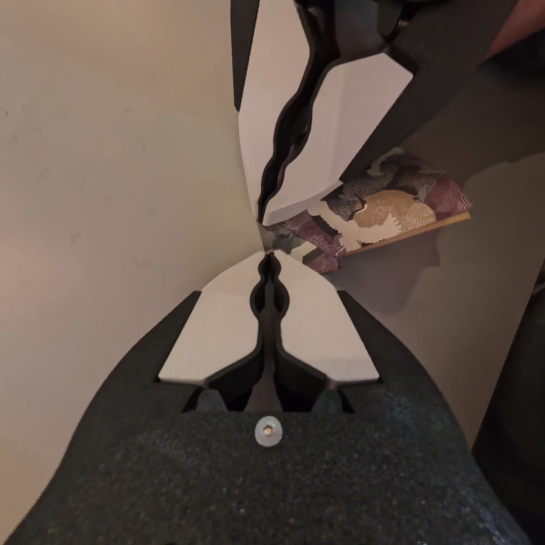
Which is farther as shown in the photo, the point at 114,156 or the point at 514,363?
the point at 114,156

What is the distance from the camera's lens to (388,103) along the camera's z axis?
8.0 centimetres

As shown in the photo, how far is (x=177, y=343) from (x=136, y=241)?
11.3 centimetres

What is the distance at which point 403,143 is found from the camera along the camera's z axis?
147 millimetres

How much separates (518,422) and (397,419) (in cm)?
13.0

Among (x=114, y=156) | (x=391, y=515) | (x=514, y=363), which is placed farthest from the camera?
(x=114, y=156)

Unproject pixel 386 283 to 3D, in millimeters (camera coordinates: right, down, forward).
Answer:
(69, 7, 138)

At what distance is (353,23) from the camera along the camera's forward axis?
0.511ft

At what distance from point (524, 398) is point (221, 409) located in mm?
166

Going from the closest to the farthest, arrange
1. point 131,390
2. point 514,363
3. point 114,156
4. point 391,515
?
point 391,515 < point 131,390 < point 514,363 < point 114,156

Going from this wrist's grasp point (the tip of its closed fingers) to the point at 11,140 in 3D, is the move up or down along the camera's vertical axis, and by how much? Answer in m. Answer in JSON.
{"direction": "up", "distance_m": 0.091}

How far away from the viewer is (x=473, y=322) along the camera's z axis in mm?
131

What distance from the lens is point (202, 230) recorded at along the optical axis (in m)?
0.153

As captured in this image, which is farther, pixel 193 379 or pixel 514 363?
pixel 514 363

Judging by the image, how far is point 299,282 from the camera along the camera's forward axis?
3.98 inches

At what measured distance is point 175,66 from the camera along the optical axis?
0.169m

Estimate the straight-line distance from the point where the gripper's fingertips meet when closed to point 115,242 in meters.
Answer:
0.108

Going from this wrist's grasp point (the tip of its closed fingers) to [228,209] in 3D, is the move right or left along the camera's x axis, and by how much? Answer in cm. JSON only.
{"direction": "left", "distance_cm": 2.8}

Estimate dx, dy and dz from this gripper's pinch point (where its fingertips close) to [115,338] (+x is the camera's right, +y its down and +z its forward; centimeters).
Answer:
(-10.1, 5.3, 0.6)

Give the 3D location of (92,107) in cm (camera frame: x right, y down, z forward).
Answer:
(-13.5, -12.3, 17.1)

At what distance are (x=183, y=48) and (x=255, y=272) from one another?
0.187 meters

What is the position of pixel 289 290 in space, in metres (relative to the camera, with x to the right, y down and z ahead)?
(0.007, 0.008, 0.096)

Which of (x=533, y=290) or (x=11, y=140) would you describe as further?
(x=11, y=140)

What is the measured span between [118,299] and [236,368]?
12.7 cm

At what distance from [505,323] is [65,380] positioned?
0.270 m

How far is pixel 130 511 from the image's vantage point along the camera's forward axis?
0.128 feet

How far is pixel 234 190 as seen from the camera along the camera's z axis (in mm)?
154
